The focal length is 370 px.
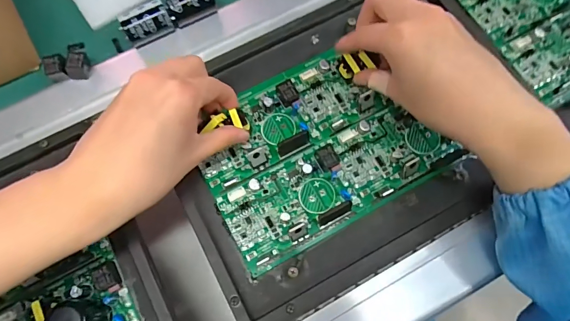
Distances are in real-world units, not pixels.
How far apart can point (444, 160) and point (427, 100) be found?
8.0 cm

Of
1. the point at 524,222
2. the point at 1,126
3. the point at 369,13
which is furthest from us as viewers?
the point at 1,126

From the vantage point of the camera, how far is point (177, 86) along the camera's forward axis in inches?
9.07

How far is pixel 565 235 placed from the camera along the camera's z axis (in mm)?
227

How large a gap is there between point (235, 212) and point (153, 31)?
0.183 m

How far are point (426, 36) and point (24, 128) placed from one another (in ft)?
1.121

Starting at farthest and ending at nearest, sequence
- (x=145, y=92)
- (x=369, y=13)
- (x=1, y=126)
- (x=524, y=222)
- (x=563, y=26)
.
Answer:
(x=563, y=26) → (x=1, y=126) → (x=369, y=13) → (x=524, y=222) → (x=145, y=92)

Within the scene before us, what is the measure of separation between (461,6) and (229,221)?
312 mm

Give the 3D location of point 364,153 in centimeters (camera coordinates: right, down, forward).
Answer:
(7.1, -0.6, 32.4)

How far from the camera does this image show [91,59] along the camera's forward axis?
34.4 centimetres

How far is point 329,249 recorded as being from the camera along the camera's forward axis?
0.303 m

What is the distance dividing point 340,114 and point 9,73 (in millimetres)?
296

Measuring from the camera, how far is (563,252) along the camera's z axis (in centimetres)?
22.6

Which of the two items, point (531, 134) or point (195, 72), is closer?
point (531, 134)

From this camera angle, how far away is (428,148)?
0.326 metres

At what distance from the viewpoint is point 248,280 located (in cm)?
29.3

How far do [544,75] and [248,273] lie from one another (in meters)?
0.325

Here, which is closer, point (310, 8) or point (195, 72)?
point (195, 72)

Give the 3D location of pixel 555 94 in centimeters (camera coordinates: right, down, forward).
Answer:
(24.8, -6.1, 33.6)

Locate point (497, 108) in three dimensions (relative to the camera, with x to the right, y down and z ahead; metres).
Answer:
(0.133, -0.033, 0.229)

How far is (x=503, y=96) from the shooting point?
230mm

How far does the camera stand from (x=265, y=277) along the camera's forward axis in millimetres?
295
